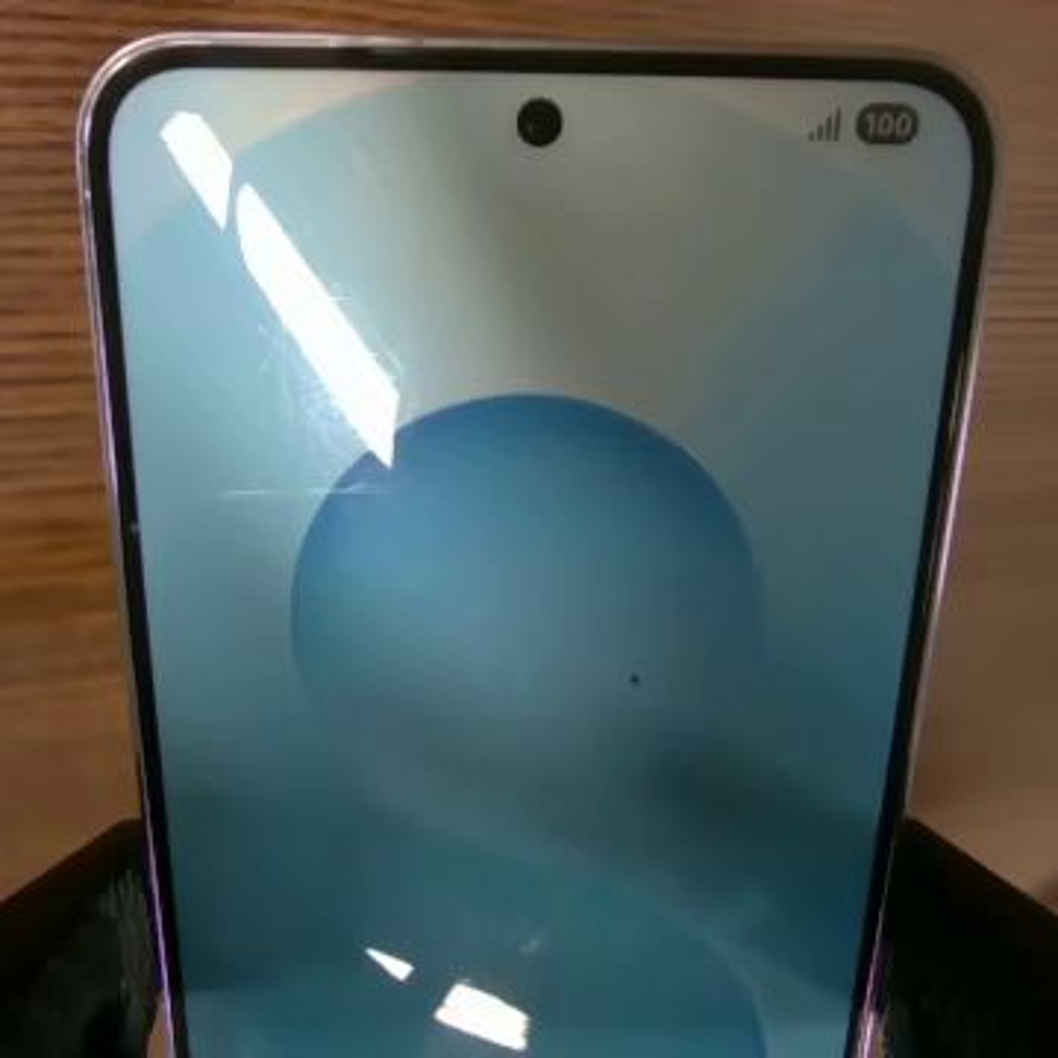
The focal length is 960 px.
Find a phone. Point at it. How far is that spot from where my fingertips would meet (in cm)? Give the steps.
Where the fingertips would meet: at (509, 868), depth ≈ 9.5 cm
Phone: at (533, 295), depth ≈ 7.4 cm
Ahead = object depth - fingertip depth = 7.4 - 9.5 = -2.1 cm
Right of the fingertips ≈ 0.2 cm
Down from the fingertips ≈ -5.2 cm
Straight-line distance = sqrt(ahead^2 + right^2 + down^2) = sqrt((-2.1)^2 + 0.2^2 + (-5.2)^2) = 5.6 cm
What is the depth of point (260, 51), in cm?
7.0
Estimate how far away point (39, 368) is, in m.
0.12
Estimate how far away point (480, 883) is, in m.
0.09
